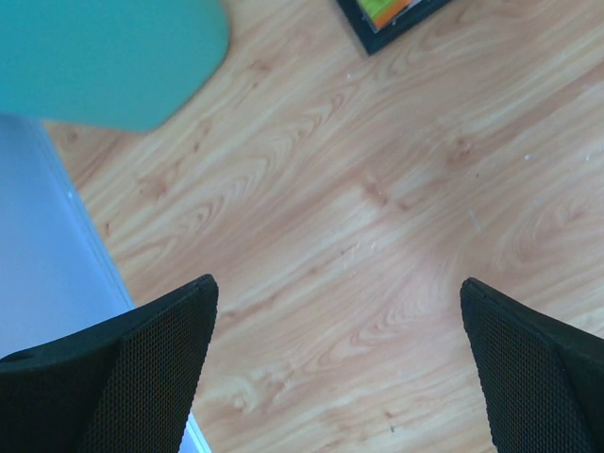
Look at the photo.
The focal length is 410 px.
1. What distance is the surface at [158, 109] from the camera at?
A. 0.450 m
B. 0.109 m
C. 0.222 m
A
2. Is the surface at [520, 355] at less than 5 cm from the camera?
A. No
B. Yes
A
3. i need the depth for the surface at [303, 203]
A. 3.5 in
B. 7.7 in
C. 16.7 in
C
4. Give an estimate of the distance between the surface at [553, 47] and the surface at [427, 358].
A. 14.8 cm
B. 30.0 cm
B
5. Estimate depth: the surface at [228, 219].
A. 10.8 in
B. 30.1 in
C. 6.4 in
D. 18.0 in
D
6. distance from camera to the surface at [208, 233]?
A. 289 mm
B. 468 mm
B
